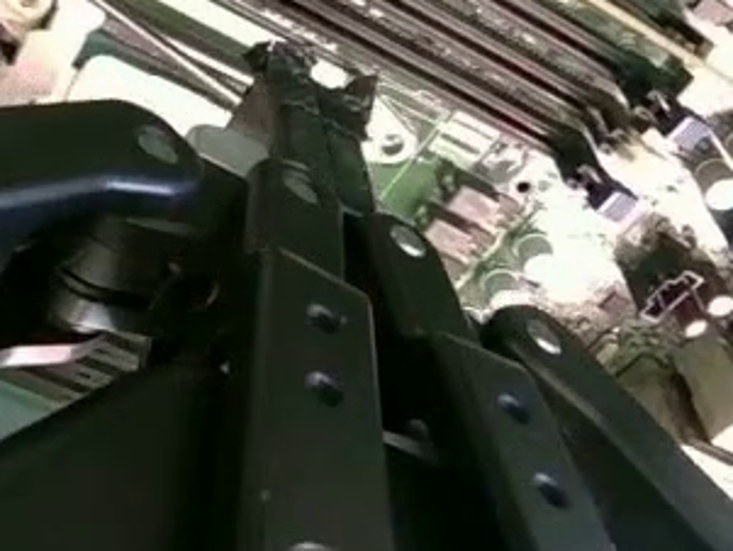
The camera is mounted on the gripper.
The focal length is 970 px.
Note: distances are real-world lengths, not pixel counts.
<question>What distance is there between pixel <502, 84> and pixel <666, 337>? Roughly is fine.</question>
<answer>9cm</answer>
<question>Checking: how far is pixel <502, 84> from my camera right now? Roughly is fine.</question>
<answer>20cm</answer>
<question>Are the camera and pixel <634, 479> less than 4cm apart?</question>
<answer>no</answer>
<question>From the camera, how far is pixel <191, 466>? Roughly is fine.</question>
<answer>8cm</answer>
<question>How far off is pixel <690, 181> from pixel <634, 479>? Roughly is fine.</question>
<answer>13cm</answer>
<question>How far is pixel <575, 440> from me, looking through this camera? Roughly is fine.</question>
<answer>11cm</answer>
<question>How far away does pixel <709, 325> sit from the point where this was shot? Roughly is fine.</question>
<answer>25cm</answer>
